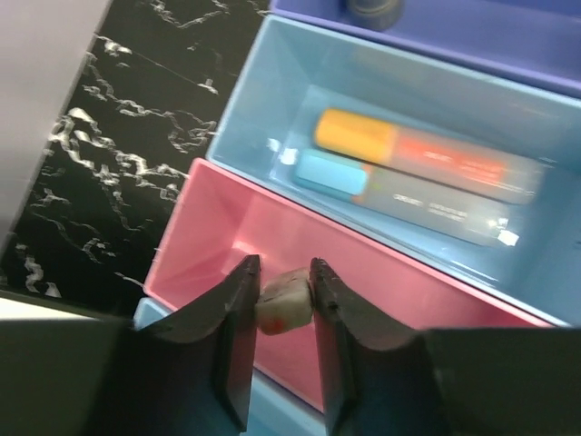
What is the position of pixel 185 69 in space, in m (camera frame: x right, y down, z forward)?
(-0.080, -0.115, 0.266)

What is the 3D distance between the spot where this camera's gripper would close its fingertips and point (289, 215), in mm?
80

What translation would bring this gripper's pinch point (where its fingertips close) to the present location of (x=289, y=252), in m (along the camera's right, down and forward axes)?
(0.000, 0.001, 0.076)

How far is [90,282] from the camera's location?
0.29m

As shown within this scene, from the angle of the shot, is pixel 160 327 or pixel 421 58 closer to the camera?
pixel 160 327

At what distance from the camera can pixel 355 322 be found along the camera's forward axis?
0.269 ft

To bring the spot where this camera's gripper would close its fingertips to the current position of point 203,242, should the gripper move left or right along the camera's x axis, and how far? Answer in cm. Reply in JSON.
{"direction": "left", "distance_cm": 4.9}

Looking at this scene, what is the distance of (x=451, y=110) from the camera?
0.17m

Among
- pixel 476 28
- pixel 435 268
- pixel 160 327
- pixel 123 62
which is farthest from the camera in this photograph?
pixel 123 62

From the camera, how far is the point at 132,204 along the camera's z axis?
27.7cm

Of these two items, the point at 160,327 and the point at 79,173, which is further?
the point at 79,173

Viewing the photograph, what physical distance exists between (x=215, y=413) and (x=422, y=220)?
154mm

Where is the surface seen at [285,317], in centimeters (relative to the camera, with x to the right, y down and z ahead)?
(-0.2, 3.1, 11.5)

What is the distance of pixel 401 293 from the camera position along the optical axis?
201 mm

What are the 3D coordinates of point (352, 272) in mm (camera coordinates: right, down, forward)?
(36, 31, 211)

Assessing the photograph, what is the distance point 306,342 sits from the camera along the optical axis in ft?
0.64

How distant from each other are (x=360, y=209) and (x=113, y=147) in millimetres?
209

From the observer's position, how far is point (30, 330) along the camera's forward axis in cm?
3.4

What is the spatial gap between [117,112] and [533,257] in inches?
12.06

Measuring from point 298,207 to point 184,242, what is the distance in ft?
0.24

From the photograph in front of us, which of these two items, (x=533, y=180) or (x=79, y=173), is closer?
(x=533, y=180)

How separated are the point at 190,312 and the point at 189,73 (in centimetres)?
22.8

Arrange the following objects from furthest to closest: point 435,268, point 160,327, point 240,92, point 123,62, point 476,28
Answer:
1. point 123,62
2. point 476,28
3. point 240,92
4. point 435,268
5. point 160,327

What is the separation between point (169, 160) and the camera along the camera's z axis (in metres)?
0.27

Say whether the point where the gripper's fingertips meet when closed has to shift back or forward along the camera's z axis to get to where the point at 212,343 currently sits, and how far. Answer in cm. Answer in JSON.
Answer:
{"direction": "back", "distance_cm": 8.7}

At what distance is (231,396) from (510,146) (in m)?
0.18

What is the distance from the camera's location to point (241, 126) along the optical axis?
0.18m
